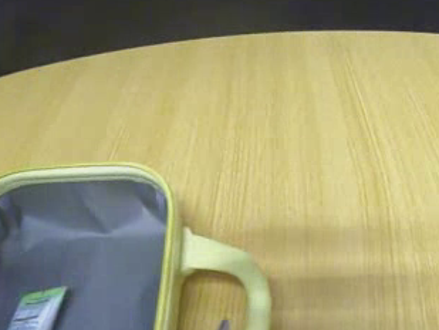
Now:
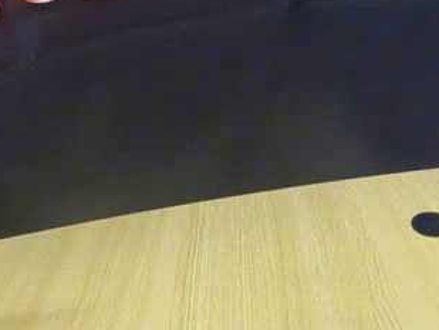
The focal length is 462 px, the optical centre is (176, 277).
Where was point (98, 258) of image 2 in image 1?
[237, 77]
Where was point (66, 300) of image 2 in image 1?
[210, 115]
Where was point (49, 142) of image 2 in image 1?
out of view
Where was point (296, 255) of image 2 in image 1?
out of view
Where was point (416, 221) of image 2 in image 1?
out of view
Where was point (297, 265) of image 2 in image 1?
out of view
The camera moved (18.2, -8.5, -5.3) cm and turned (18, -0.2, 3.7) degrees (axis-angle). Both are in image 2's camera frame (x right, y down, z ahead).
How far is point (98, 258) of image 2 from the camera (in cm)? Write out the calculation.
In image 1: (237, 77)
Lens distortion: too large to triangulate
Depth by eye: about 66.5 cm
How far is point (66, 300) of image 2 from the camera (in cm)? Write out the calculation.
In image 1: (210, 115)
Lens distortion: too large to triangulate
Depth by eye: about 60.6 cm
